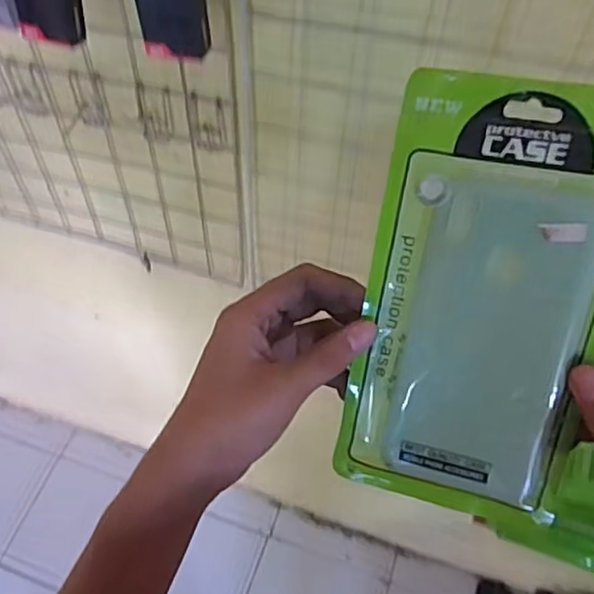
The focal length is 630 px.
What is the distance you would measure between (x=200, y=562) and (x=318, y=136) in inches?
44.29

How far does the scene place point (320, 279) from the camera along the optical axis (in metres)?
0.332

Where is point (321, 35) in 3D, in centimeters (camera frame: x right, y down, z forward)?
(1.9, -22.7, 56.9)

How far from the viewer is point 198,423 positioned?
32.0 cm

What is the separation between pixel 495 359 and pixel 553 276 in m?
0.047

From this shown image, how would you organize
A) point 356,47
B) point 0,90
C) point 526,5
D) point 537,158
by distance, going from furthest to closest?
point 0,90 → point 356,47 → point 526,5 → point 537,158

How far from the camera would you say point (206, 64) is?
622mm

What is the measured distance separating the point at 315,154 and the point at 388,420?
392 millimetres

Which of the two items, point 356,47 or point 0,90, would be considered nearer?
point 356,47

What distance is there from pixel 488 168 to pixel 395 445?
144mm

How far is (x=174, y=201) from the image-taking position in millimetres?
798

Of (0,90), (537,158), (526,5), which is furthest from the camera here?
(0,90)

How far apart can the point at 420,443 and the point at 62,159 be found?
0.647 m

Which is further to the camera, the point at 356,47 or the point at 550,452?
the point at 356,47

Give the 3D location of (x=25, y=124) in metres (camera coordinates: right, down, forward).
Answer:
(-0.336, -0.210, 0.757)

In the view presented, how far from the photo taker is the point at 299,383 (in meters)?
0.313

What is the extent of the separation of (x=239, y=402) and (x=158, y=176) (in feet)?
1.705

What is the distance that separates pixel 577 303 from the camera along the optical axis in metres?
0.304

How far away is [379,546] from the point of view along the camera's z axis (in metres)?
1.475

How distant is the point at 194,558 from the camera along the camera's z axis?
1.417 metres

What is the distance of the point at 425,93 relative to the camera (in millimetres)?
309

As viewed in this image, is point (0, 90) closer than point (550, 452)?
No

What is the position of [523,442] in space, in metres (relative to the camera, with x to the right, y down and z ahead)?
(0.111, 0.073, 0.320)
